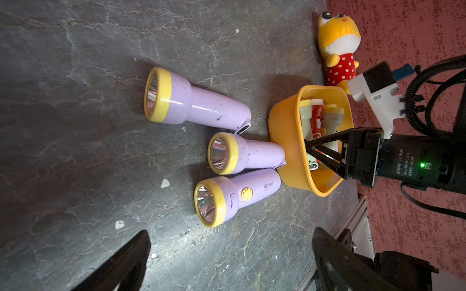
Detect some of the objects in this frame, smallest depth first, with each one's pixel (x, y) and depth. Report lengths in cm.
1. purple flashlight: [169, 98]; 13.7 cm
2. purple flashlight: [217, 199]; 15.5 cm
3. purple flashlight: [228, 153]; 17.4 cm
4. yellow plastic bin: [285, 130]; 24.6 cm
5. yellow plush toy: [339, 36]; 40.1 cm

